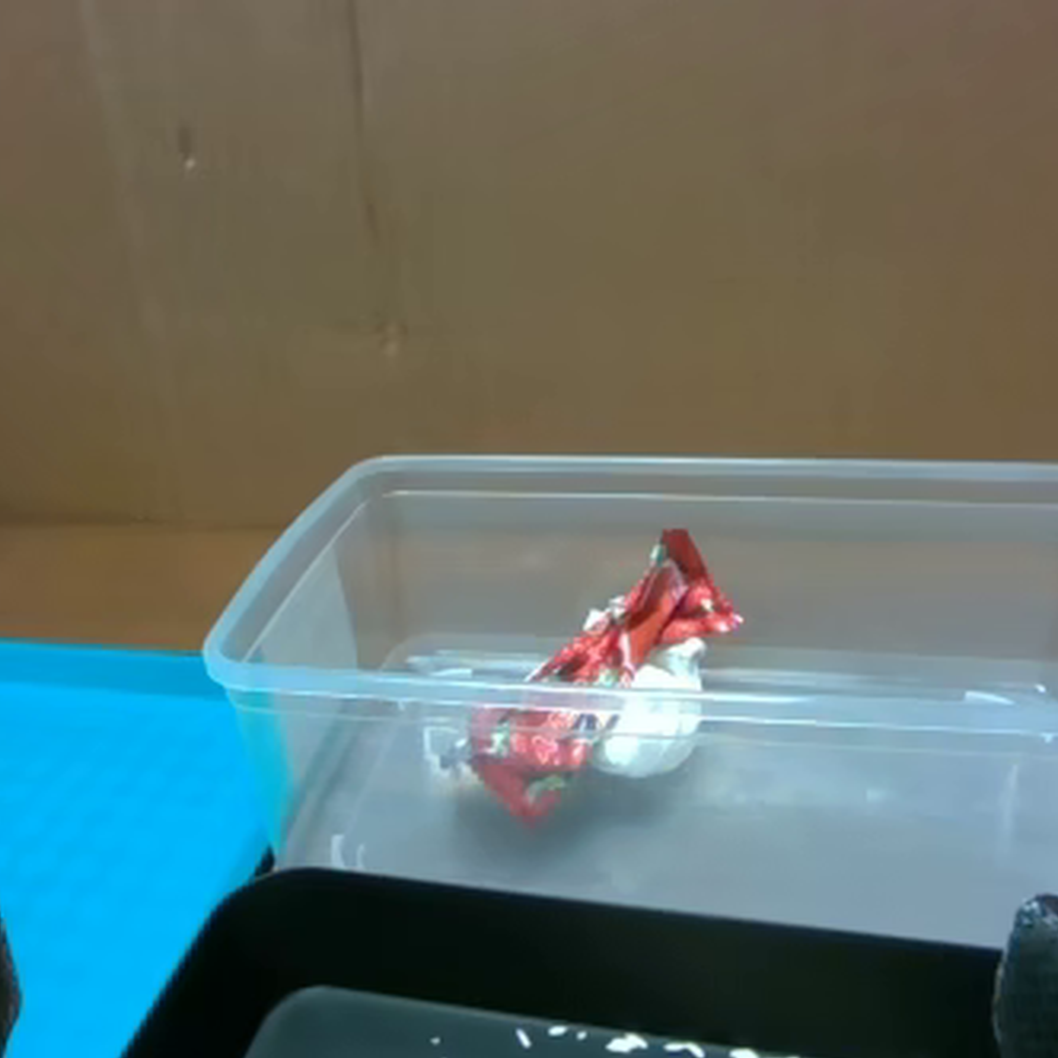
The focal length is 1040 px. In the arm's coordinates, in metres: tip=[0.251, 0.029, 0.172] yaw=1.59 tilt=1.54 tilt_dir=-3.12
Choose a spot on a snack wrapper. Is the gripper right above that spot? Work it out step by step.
Snack wrapper: at (533, 747)
Spot straight below the gripper: below the image
Error right in the image ≈ 0.003 m
Error up in the image ≈ 0.172 m
Image right, in the arm's axes = (cos(yaw), sin(yaw)) = (cos(1.59), sin(1.59)) = (-0.019, 1.000)
Image up, in the arm's axes = (-sin(yaw), cos(yaw)) = (-1.000, -0.019)
Move = error right · image right + error up · image up = 0.003 · (-0.019, 1.000) + 0.172 · (-1.000, -0.019) = (-0.172, 0.000) m
Target = tip + move = (0.251, 0.029) + (-0.172, 0.000) = (0.079, 0.029) m
Length of the move = √((-0.172)² + 0.000²) = 0.172 m
Lined up (within 0.02 m)? 0.172 ≥ 0.02, so no
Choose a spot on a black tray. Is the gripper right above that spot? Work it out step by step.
Black tray: at (463, 967)
Spot straight below the gripper: below the image
Error right in the image ≈ -0.020 m
Error up in the image ≈ 0.153 m
Image right, in the arm's axes = (cos(yaw), sin(yaw)) = (cos(1.59), sin(1.59)) = (-0.019, 1.000)
Image up, in the arm's axes = (-sin(yaw), cos(yaw)) = (-1.000, -0.019)
Move = error right · image right + error up · image up = -0.020 · (-0.019, 1.000) + 0.153 · (-1.000, -0.019) = (-0.153, -0.023) m
Target = tip + move = (0.251, 0.029) + (-0.153, -0.023) = (0.098, 0.006) m
Length of the move = √((-0.153)² + (-0.023)²) = 0.155 m
Lined up (within 0.02 m)? 0.155 ≥ 0.02, so no
